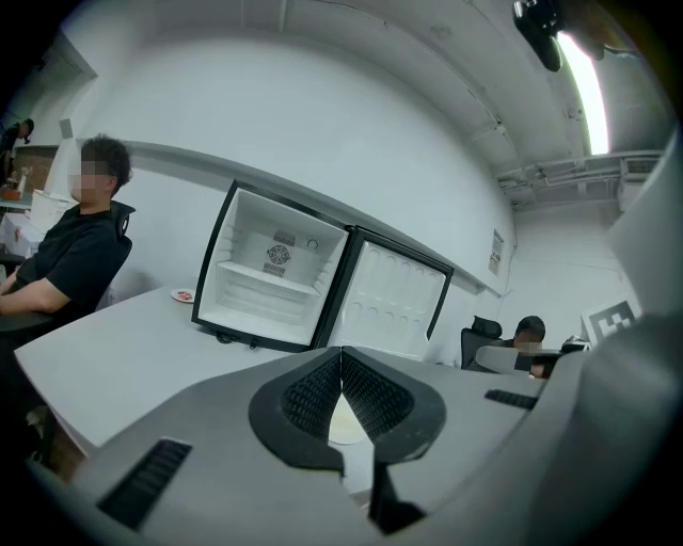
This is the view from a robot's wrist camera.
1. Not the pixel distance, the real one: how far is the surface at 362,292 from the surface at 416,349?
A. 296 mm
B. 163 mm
A
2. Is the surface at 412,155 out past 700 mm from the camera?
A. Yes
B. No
A
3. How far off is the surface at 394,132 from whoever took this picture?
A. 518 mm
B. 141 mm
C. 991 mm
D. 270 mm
C
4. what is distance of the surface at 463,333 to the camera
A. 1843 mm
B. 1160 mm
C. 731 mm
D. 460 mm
B
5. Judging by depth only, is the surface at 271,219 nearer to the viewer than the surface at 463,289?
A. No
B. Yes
B
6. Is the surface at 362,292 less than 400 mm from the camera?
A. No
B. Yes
A
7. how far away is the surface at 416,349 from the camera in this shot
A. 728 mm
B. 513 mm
B
